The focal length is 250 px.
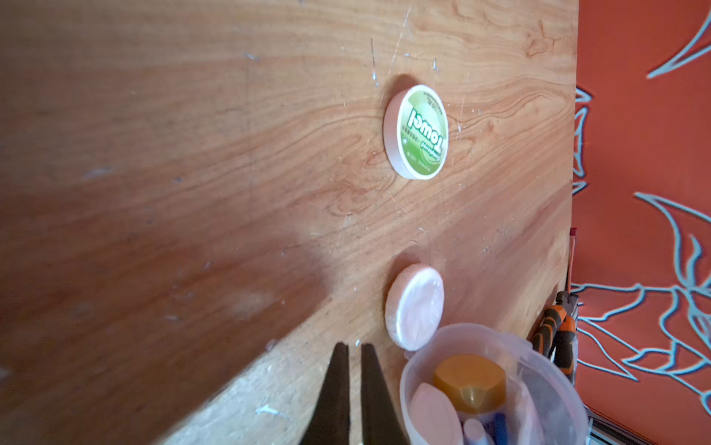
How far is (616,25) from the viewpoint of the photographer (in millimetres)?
358

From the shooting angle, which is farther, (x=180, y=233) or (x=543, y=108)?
(x=543, y=108)

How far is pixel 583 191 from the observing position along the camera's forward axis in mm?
447

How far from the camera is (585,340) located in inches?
20.50

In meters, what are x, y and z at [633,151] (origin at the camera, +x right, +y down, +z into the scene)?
(0.425, -0.092, 0.385)

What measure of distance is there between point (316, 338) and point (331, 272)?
1.12 inches

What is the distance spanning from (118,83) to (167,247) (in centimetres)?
4.3

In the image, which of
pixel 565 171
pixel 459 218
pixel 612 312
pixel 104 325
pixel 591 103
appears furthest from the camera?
pixel 612 312

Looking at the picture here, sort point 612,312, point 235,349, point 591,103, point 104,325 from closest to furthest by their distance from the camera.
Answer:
point 104,325 → point 235,349 → point 591,103 → point 612,312

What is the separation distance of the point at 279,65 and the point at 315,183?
1.70 inches

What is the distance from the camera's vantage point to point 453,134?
0.168 meters

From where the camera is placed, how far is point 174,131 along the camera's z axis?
74 mm

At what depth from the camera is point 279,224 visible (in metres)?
0.097

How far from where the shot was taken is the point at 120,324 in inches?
2.78

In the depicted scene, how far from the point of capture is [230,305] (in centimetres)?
8.8

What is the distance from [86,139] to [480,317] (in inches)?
10.06

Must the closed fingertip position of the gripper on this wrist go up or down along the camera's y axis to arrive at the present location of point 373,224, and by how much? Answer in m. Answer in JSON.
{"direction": "up", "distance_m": 0.046}

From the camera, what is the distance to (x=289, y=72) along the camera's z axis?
0.310 ft

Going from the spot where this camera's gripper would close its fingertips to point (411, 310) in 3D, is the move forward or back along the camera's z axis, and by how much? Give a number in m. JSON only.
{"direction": "forward", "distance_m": 0.041}

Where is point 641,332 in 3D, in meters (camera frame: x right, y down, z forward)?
(0.508, 0.197, 0.446)

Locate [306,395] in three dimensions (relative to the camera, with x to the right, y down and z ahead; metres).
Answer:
(-0.024, 0.076, 0.112)

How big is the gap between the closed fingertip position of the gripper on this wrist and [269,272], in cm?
4.6

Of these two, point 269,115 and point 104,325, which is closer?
point 104,325

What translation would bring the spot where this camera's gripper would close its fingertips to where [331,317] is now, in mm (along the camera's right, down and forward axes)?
(-13, -5, 22)

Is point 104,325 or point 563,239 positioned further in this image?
point 563,239

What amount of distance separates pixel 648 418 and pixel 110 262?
83.3 cm

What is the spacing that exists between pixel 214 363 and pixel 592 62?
581mm
